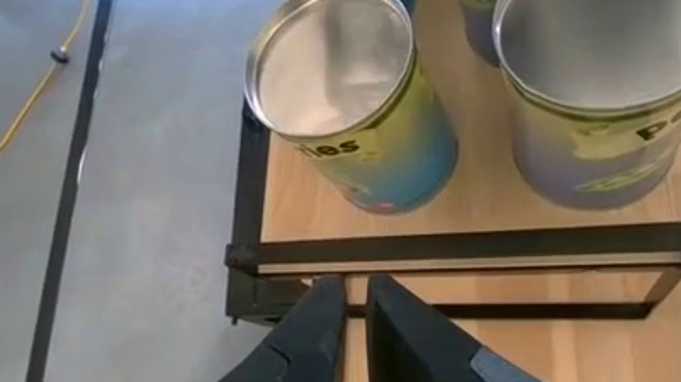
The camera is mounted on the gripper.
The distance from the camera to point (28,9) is 2202 mm.
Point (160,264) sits 1520 mm from the camera.
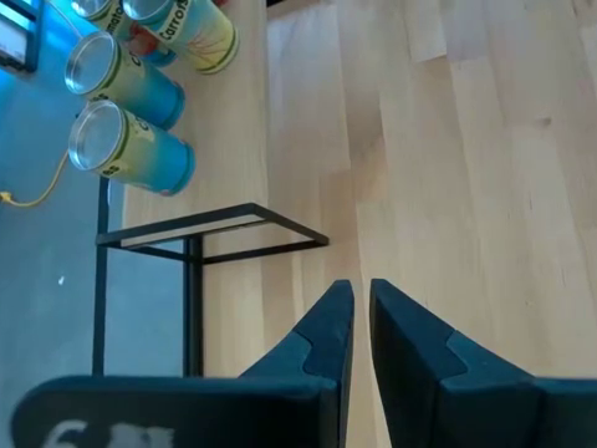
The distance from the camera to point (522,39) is 460 mm.
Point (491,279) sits 425 mm from the camera.
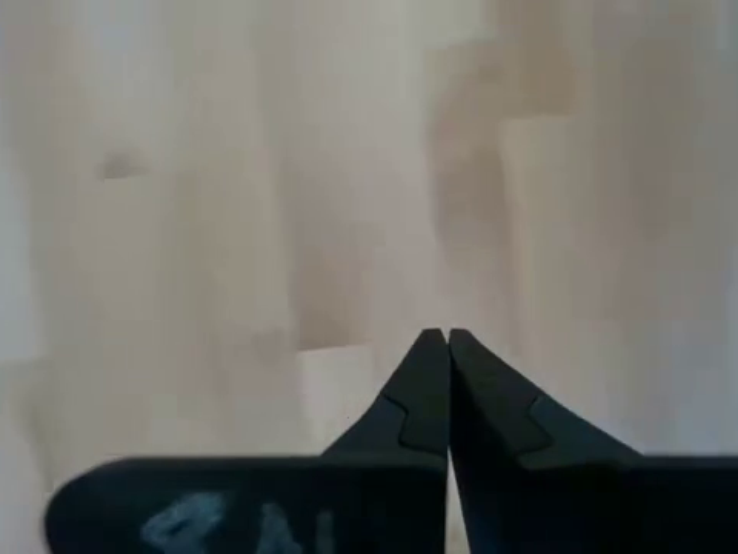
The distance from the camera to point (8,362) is 298 mm.
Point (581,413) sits 312 mm from the camera.
